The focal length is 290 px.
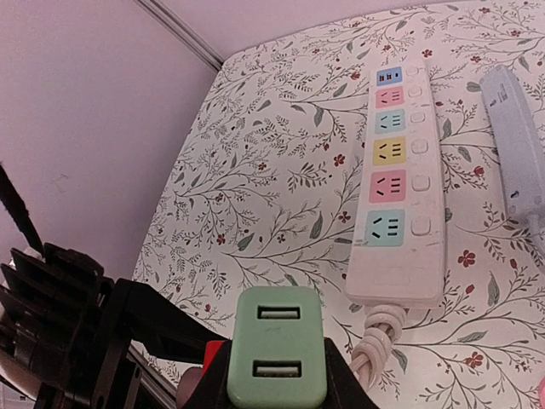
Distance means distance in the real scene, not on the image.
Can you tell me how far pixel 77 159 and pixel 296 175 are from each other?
43.4 cm

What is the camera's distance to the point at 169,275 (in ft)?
1.55

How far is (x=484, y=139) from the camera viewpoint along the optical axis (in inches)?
10.09

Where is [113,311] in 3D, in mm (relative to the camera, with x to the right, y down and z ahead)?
(-79, 53, 122)

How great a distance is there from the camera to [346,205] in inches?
13.09

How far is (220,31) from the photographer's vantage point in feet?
2.01

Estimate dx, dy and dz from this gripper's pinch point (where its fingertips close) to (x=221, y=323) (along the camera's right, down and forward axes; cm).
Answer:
(-7.1, 11.0, 27.5)

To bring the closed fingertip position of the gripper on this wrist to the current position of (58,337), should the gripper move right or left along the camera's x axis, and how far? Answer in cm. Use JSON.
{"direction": "left", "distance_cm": 4.8}

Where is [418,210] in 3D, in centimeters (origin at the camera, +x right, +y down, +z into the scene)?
(11.9, 0.6, 21.9)

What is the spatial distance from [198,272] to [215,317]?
82mm

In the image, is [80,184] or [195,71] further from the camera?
[195,71]

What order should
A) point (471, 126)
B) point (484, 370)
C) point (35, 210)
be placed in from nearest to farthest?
point (484, 370) → point (471, 126) → point (35, 210)

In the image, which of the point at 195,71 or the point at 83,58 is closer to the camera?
the point at 83,58

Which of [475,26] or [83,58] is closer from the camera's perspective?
[475,26]

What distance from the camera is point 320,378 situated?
6.4 centimetres

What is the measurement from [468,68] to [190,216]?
49.6 cm

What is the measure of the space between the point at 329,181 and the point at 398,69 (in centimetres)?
17.0

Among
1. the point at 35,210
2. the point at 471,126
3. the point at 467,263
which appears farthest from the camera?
the point at 35,210

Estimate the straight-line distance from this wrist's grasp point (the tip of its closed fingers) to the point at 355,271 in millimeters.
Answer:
148

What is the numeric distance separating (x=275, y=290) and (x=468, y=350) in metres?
0.23

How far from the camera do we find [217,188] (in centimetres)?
48.4

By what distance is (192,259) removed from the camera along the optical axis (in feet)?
1.49

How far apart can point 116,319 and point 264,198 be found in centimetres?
30.8

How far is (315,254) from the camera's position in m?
0.33

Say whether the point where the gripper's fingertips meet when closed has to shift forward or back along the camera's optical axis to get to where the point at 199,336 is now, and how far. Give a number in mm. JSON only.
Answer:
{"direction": "forward", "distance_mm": 39}

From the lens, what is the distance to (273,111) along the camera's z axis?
48.0cm

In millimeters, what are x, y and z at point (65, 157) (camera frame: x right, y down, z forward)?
(-408, -90, 464)
